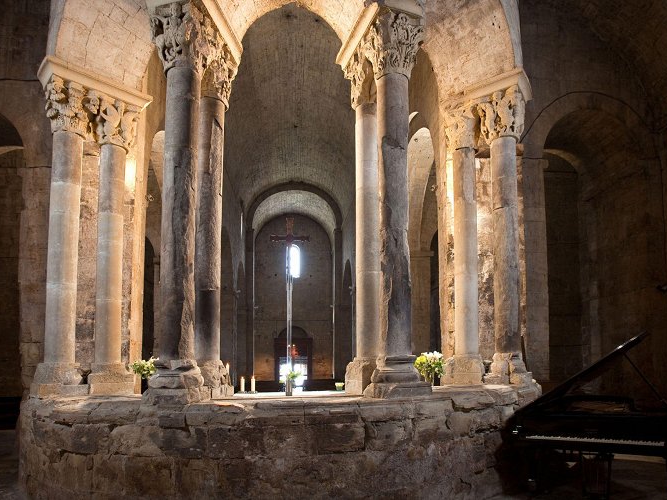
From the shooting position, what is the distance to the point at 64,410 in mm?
7444

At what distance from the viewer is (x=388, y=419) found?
282 inches

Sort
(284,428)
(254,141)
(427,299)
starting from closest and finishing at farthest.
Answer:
(284,428) < (427,299) < (254,141)

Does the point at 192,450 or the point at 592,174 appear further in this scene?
the point at 592,174

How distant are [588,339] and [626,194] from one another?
4.53 meters

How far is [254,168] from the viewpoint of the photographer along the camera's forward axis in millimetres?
23872

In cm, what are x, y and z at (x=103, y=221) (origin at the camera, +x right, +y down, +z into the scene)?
(-363, -45, 1059)

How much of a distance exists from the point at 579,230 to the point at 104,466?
15.0m

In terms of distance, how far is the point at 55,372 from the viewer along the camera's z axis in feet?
32.4

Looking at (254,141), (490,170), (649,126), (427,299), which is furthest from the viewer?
(254,141)

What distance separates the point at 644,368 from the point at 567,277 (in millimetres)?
4747

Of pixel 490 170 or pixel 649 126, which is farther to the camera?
pixel 649 126

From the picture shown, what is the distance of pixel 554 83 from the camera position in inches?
536

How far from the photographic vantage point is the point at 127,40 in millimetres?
10493

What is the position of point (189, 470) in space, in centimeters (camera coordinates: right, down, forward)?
(-147, 225, 683)

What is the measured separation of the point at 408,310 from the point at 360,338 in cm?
149

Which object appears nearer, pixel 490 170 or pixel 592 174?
pixel 490 170

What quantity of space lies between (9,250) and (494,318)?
1371cm

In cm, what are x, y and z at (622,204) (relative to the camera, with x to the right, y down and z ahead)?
(659, -104, 1518)

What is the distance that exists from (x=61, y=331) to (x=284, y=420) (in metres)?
4.79

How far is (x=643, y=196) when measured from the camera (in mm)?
14326

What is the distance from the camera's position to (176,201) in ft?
26.1

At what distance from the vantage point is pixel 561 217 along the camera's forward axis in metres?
18.7
